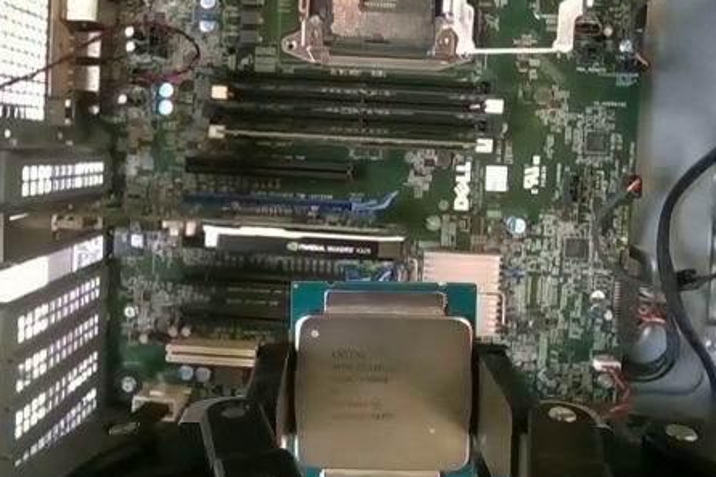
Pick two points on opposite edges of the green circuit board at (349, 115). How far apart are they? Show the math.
Physical size ≈ 29.0 cm
Endpoints: (105, 109), (636, 123)
Apparent size = √((636 − 105)² + (123 − 109)²) = 531 px
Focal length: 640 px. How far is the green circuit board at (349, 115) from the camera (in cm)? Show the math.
Depth = focal length × physical size ÷ apparent size = 640 × 29.0 ÷ 531 = 35.0 cm
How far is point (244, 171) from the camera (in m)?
0.340
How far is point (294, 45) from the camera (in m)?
0.344
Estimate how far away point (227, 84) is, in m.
0.332
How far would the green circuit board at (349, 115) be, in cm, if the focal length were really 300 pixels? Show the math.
Depth = focal length × physical size ÷ apparent size = 300 × 29.0 ÷ 531 = 16.4 cm
